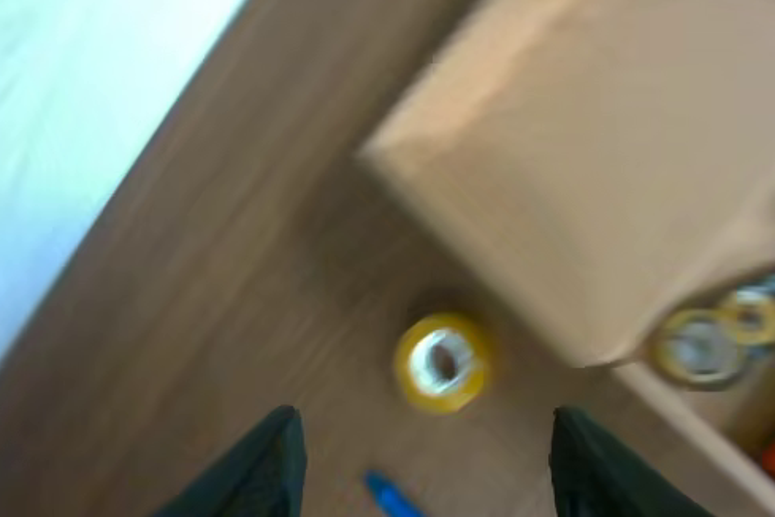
- Say how far the tool tip is from the tape roll located at <441, 357>. (in centimeters) Round it. Just the number.
= 22
- What left/right and up/down correction puts the blue pen dead ahead of the jaws? (in centimeters) Round it.
= 3 left / 22 down
- Give the along-axis distance from the fingertip plane to the blue pen. (in centimeters) Round it. Just the number.
= 15
